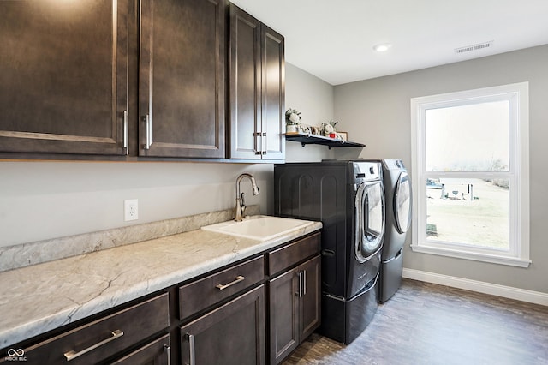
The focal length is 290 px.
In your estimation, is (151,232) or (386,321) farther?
(386,321)

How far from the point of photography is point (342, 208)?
2.20 meters

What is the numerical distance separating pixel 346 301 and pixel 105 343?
5.63 ft

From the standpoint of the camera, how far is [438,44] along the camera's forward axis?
2654 millimetres

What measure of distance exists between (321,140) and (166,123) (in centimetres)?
207

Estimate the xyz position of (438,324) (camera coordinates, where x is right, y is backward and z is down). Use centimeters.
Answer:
(140, -247, 120)

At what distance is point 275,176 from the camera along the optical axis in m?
2.64

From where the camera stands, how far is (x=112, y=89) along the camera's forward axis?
1254 mm

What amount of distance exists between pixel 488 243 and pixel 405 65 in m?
2.12

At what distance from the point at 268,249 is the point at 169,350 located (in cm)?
74

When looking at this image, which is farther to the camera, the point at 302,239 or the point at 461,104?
the point at 461,104

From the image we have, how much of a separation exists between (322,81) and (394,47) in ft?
3.66

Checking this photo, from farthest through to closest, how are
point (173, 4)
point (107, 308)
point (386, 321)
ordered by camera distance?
point (386, 321) → point (173, 4) → point (107, 308)

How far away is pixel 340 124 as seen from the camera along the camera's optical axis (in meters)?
3.95

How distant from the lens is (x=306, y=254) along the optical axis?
210 cm

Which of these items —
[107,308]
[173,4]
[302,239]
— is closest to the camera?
[107,308]

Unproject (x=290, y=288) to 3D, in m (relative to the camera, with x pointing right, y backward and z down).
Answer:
(0.11, -1.93, 0.70)

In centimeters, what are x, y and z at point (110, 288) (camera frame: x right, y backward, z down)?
(-58, -103, 37)

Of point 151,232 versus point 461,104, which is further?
point 461,104

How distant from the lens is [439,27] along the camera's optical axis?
234cm

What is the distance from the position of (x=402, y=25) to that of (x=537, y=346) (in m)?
2.62

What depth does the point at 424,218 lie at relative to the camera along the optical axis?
3.43 metres

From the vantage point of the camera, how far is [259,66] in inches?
82.7
